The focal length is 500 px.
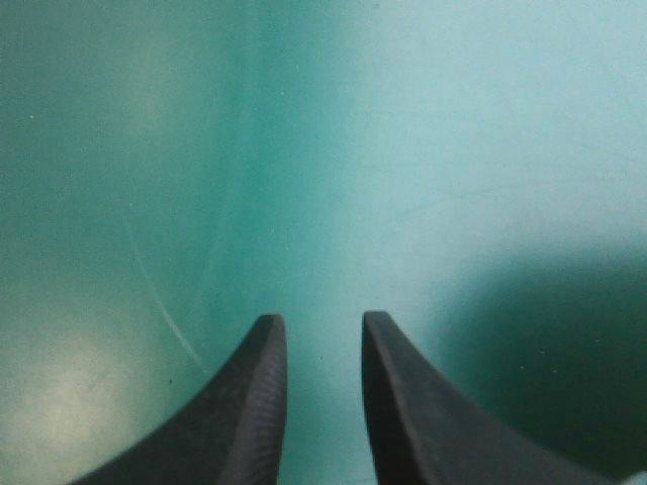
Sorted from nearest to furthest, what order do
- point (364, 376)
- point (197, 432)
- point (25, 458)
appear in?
point (197, 432), point (364, 376), point (25, 458)

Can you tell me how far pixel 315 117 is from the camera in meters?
0.28

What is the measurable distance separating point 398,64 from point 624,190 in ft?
0.47

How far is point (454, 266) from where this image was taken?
0.26 m

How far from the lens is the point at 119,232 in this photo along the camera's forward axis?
0.25 meters

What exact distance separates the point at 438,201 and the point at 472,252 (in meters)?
0.03

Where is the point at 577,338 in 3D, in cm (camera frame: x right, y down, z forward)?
(12.8, 6.0, 25.0)

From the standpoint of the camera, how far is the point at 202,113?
27.1cm

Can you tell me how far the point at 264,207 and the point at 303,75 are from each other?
0.268ft

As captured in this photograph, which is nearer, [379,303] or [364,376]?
[364,376]

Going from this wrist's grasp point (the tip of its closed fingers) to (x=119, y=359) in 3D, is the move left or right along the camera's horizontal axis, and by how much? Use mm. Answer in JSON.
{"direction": "left", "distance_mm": 94}

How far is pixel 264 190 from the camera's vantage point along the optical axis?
0.26 meters

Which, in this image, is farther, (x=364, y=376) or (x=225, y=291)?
(x=225, y=291)

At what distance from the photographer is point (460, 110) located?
0.928 feet

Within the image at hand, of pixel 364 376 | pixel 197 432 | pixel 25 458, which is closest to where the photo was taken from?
pixel 197 432

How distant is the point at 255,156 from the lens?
266 mm

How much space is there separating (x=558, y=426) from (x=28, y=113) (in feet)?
1.01

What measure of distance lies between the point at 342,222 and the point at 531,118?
125 mm

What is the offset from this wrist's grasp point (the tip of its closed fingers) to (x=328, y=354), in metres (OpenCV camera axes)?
(0.003, 0.034, 0.120)

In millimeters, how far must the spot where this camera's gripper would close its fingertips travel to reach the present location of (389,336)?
24

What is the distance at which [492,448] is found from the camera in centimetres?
6.5

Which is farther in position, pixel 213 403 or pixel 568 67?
pixel 568 67

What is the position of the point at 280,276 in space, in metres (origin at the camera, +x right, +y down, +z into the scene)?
(-0.019, 0.029, 0.248)

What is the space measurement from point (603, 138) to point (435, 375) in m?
0.25

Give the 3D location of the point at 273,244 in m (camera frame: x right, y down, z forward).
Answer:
(-0.023, 0.013, 0.253)

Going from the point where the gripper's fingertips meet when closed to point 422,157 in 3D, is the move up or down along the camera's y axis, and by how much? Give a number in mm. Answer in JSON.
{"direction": "up", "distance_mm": 65}

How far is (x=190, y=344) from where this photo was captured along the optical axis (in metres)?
0.24
